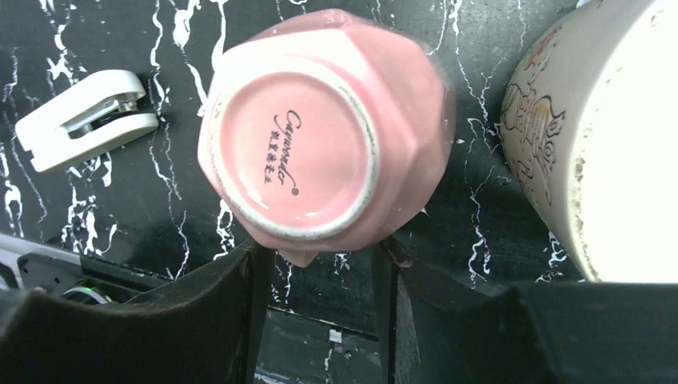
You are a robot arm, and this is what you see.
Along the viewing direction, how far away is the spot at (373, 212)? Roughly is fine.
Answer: About 3 inches from the camera.
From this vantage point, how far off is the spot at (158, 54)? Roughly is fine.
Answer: Its depth is about 9 inches.
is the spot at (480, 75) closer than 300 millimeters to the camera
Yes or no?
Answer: Yes.
